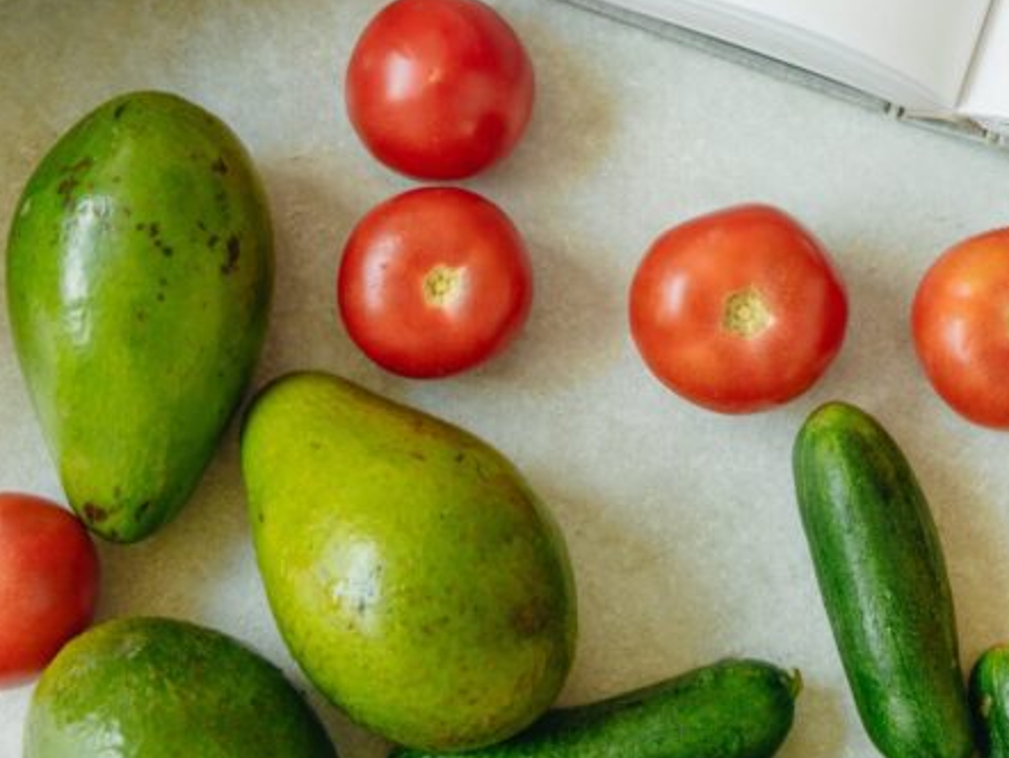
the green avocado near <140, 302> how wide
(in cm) Approximately 7.5 centimeters.
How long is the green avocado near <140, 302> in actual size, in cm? Approximately 13.2 centimeters.
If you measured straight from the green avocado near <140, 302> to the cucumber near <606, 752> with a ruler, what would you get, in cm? Approximately 19.0 centimeters.
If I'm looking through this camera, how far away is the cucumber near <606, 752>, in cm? Approximately 85.2 centimeters.
